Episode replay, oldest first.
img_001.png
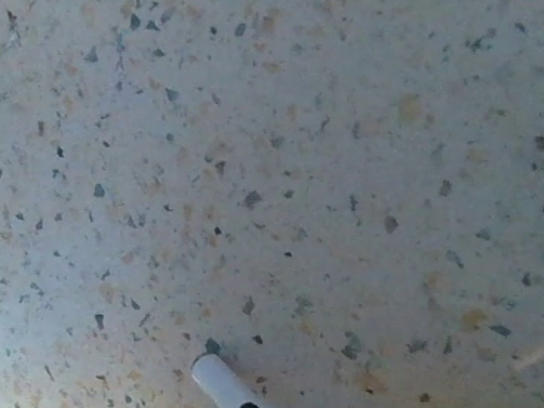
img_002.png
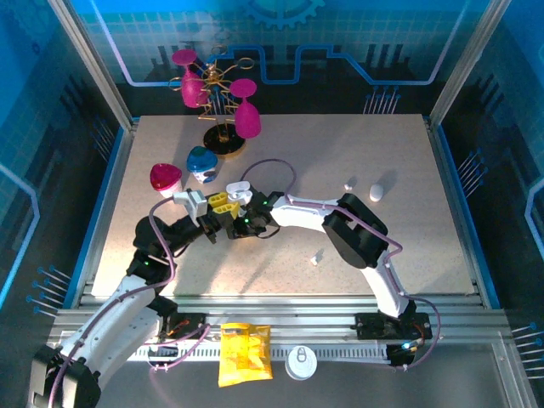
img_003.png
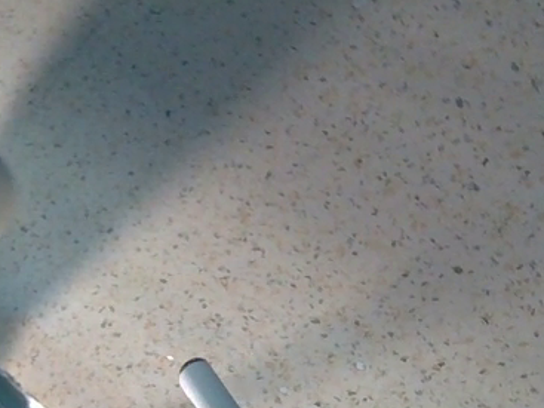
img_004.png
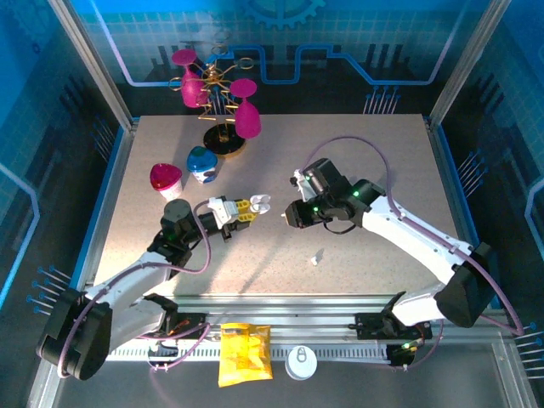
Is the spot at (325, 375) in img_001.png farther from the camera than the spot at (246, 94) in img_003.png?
no
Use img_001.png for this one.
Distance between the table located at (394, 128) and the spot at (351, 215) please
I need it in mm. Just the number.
15
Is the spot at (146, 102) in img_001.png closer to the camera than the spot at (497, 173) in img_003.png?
yes
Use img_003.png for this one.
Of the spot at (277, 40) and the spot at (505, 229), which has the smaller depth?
spot at (505, 229)
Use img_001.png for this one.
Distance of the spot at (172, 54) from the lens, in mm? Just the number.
106
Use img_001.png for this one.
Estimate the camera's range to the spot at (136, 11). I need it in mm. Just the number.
110
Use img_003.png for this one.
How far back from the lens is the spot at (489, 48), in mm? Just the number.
262
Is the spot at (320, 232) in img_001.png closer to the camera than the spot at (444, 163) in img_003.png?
yes
